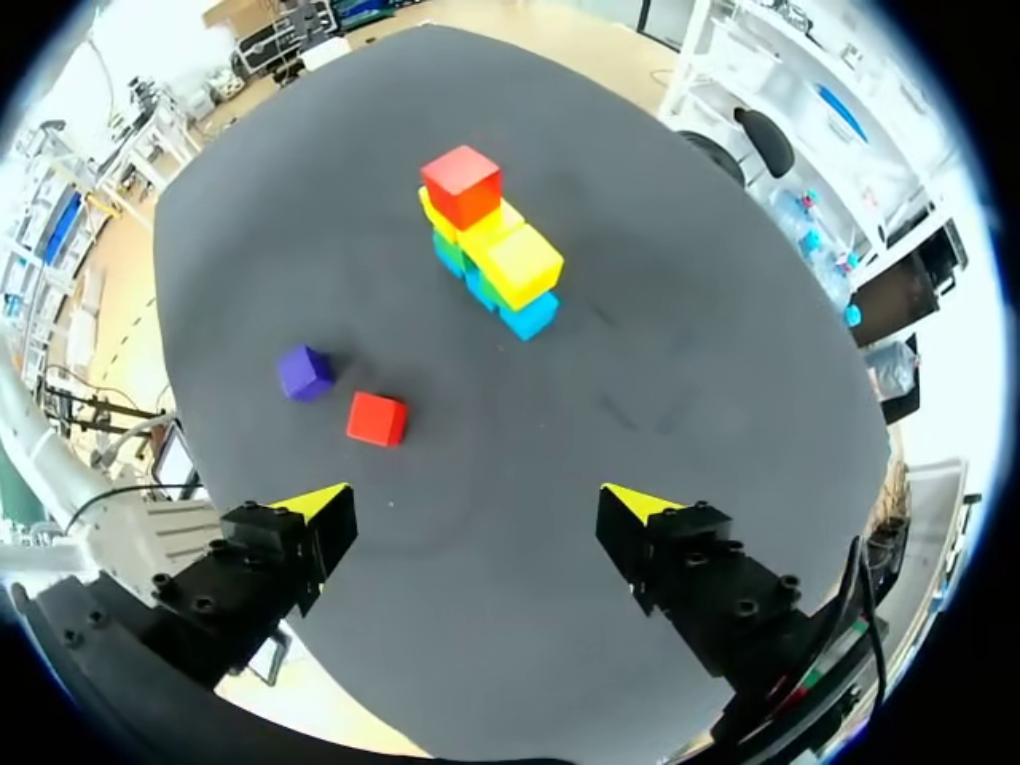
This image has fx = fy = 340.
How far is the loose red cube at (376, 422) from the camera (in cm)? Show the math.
Physical size ≈ 3.1 cm
Opposite edges: (372, 443), (382, 396)
Size in the image = √((382 - 372)² + (443 - 396)²) = 48 px
Depth = focal length · physical size / size in the image = 340 · 3.1 / 48 = 22.0 cm
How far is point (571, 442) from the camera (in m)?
0.230
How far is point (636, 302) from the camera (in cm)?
25.2
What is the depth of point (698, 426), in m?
0.227
